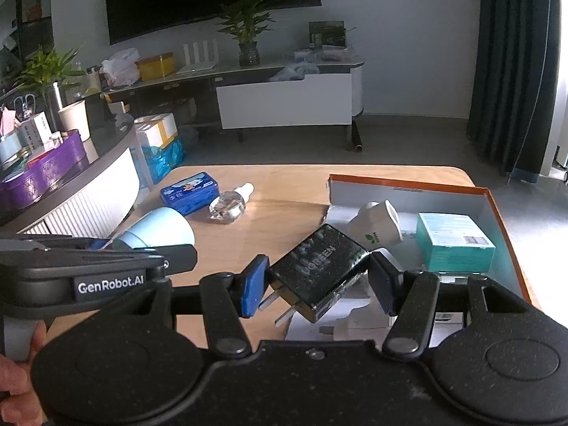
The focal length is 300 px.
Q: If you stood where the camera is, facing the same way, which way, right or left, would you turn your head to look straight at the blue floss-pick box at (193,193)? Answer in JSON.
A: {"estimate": "left"}
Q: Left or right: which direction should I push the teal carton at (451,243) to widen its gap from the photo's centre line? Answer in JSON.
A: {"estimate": "right"}
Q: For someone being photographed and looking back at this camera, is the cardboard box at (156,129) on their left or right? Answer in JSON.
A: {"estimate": "right"}
